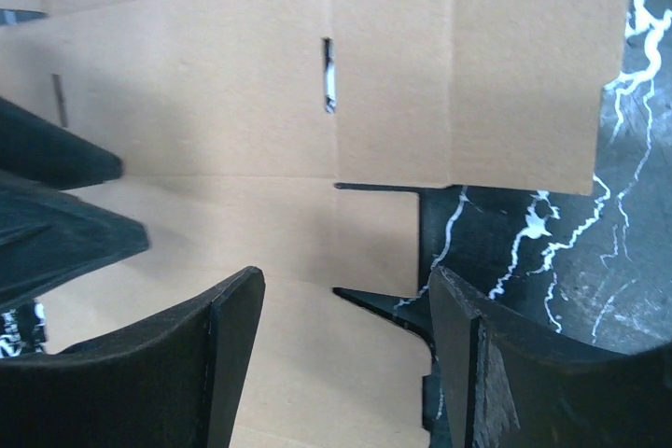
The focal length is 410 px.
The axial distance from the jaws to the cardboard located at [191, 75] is 10.3cm.
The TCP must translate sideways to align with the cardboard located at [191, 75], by 7.6cm left.
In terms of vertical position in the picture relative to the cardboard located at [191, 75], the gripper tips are further down.
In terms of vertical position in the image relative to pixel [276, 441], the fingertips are further up.
